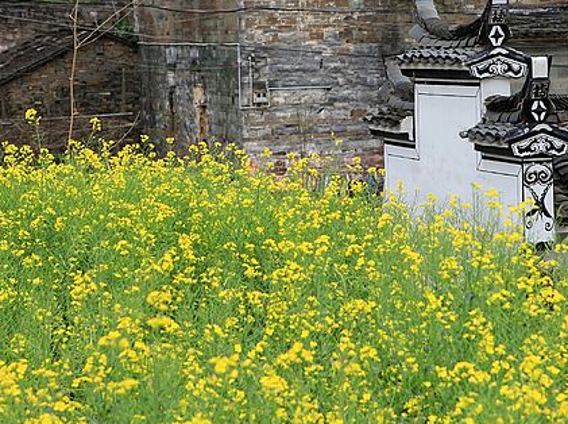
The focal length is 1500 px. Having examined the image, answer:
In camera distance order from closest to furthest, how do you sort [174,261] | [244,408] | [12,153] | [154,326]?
[244,408]
[154,326]
[174,261]
[12,153]

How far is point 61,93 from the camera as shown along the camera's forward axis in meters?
27.8

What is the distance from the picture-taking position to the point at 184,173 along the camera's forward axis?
553 inches

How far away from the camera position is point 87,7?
1352 inches

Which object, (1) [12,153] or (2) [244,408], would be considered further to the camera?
(1) [12,153]

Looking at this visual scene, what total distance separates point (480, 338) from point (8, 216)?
5164 millimetres

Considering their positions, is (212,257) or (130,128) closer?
(212,257)

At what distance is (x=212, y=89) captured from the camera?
27004mm

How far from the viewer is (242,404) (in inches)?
287

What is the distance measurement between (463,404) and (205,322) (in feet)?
8.50

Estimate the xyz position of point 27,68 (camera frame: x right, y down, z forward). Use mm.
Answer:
(-4564, -2568, 27130)

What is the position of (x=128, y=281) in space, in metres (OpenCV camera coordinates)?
(-1.05, 0.47, 10.30)

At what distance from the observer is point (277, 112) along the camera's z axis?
2585 centimetres

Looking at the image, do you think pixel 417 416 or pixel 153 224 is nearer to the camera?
pixel 417 416

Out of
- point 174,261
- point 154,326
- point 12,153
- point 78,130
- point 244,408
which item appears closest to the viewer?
point 244,408

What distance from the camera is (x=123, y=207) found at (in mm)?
12080

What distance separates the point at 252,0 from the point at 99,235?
14.3m

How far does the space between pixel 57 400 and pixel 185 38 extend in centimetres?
2060

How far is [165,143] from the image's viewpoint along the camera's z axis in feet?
95.0

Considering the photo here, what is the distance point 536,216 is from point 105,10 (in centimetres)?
2433

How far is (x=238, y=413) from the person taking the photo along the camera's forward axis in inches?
278

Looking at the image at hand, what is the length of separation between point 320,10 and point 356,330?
1745cm

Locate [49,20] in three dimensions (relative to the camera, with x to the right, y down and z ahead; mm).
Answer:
(-5011, -4090, 32480)
